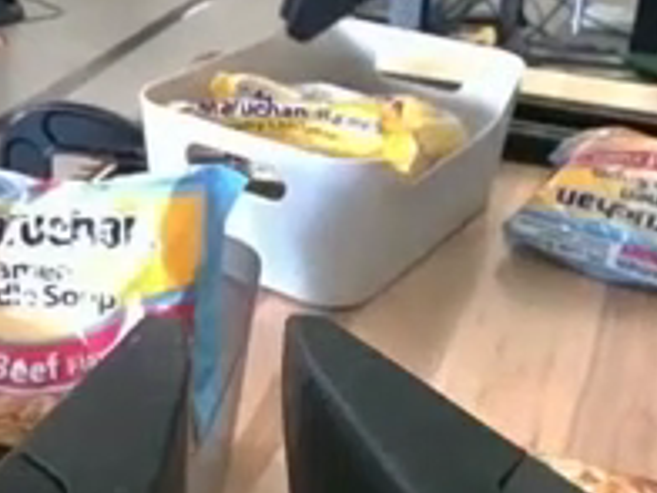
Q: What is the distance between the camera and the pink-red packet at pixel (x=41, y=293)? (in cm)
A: 38.6 centimetres or so.
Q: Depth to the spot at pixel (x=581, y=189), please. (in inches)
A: I'd say 22.8 inches.
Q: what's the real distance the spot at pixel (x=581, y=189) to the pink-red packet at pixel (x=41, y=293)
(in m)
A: Approximately 0.304 metres.
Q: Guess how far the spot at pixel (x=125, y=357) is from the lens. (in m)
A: The spot at pixel (x=125, y=357) sits about 0.093 metres away.
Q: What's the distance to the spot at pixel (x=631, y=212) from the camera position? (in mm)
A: Somewhere near 565 millimetres.
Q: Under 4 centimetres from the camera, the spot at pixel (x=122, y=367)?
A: No
